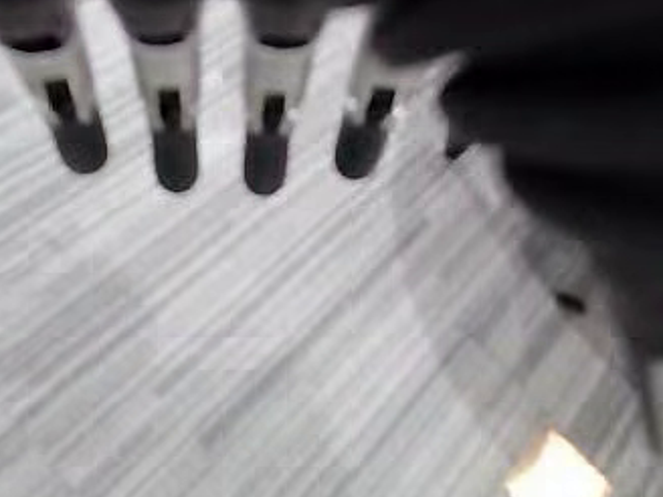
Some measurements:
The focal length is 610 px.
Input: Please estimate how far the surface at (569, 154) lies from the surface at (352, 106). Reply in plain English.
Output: Just about 81mm.
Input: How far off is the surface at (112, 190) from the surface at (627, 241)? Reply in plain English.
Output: 542mm
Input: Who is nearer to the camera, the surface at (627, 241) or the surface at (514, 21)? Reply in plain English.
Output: The surface at (514, 21) is closer.
